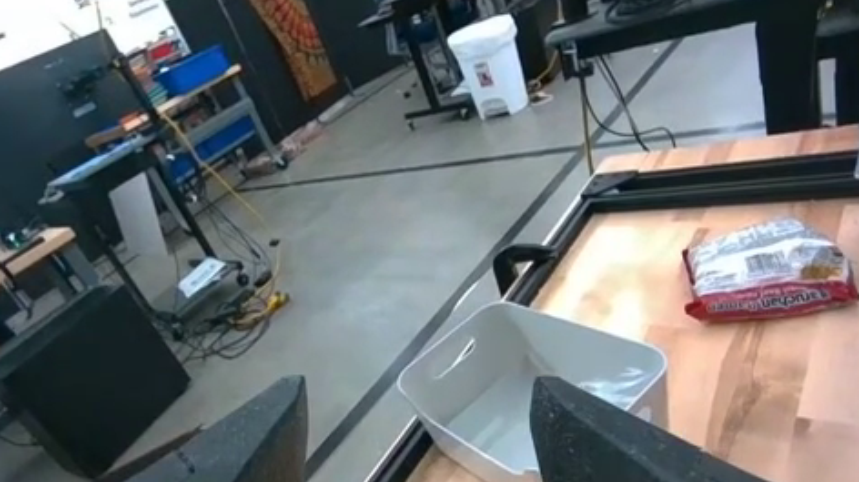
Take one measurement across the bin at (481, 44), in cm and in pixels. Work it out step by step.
True size ≈ 42.5 cm
Edge pixels: (465, 79), (518, 60)
Size in the image = √((518 - 465)² + (79 - 60)²) = 56 px
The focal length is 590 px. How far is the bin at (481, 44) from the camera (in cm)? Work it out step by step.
Distance = focal length · true size / size in the image = 590 · 42.5 / 56 = 447.8 cm
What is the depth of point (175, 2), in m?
5.18
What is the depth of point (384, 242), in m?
3.44
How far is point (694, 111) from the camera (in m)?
3.13
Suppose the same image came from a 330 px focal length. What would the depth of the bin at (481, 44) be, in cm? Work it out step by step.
Distance = focal length · true size / size in the image = 330 · 42.5 / 56 = 250.4 cm
